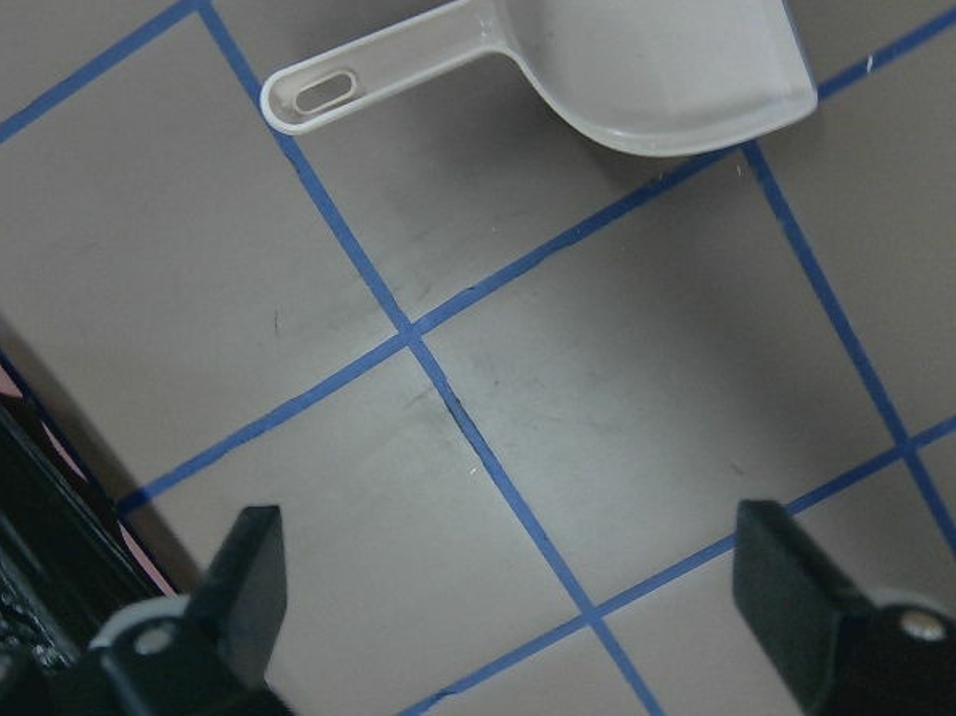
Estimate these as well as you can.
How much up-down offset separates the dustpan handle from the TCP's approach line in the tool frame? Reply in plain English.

I'd say 122 mm up.

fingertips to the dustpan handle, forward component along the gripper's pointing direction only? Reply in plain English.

245 mm forward.

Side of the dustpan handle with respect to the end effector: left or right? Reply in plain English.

Hmm, left.

